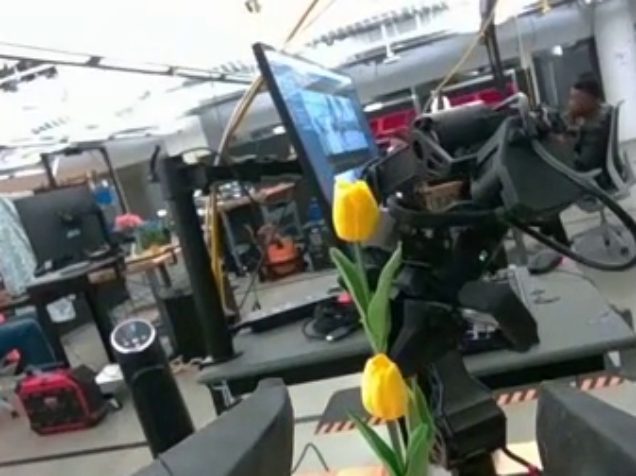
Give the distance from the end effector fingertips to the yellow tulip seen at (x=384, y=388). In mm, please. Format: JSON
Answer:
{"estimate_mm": 336}
